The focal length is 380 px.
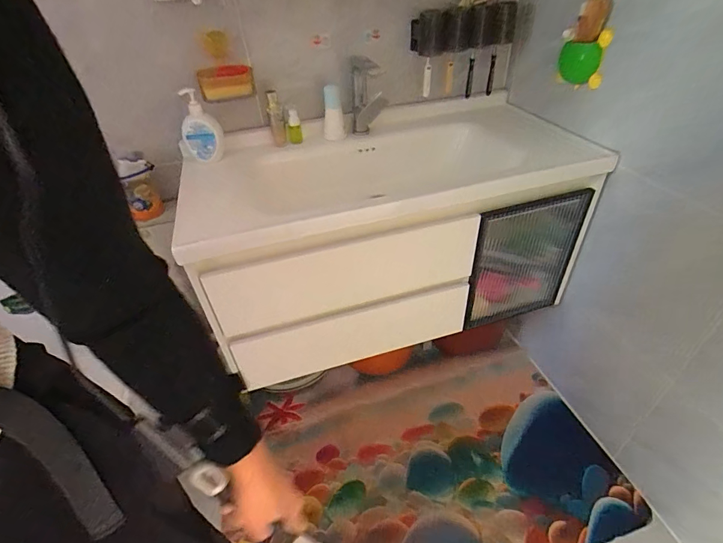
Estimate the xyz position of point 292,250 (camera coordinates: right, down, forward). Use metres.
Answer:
(-0.147, -0.044, 0.820)

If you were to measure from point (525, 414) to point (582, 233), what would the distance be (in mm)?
649

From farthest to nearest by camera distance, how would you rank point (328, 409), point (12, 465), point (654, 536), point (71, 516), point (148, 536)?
1. point (328, 409)
2. point (654, 536)
3. point (148, 536)
4. point (71, 516)
5. point (12, 465)

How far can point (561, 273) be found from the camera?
3.742 ft

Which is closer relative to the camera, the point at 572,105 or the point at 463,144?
the point at 572,105

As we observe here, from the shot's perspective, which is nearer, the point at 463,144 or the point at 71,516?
the point at 71,516

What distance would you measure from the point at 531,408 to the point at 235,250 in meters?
1.127

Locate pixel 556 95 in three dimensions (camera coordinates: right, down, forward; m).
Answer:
(0.532, -0.478, 1.041)

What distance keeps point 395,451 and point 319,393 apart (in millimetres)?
363

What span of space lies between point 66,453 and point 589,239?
3.835 feet

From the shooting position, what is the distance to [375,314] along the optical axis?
101.2 centimetres

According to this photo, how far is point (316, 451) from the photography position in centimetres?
124.3

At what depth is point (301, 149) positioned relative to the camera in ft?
3.764

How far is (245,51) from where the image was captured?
3.481 feet

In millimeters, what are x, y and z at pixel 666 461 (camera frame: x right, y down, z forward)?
(808, 502, 1014)

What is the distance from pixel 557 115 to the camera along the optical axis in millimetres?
1069

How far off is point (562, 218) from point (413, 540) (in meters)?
0.964

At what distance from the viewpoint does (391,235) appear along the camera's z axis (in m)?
0.862

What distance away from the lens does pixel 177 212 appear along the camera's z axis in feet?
3.401

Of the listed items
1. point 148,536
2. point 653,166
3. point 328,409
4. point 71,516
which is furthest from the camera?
point 328,409

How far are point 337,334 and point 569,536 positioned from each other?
835mm

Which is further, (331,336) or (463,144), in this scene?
(463,144)

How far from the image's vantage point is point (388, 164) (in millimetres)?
1145
